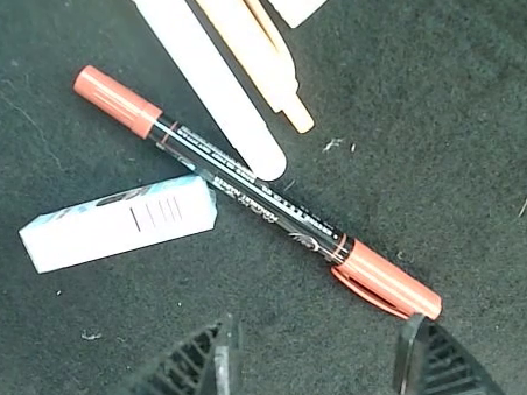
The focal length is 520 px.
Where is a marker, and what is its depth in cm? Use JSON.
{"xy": [363, 269], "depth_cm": 19.1}
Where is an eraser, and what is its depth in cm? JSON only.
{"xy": [176, 207], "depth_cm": 17.5}
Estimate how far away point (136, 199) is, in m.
0.175
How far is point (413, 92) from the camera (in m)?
0.178
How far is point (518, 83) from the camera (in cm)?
17.7
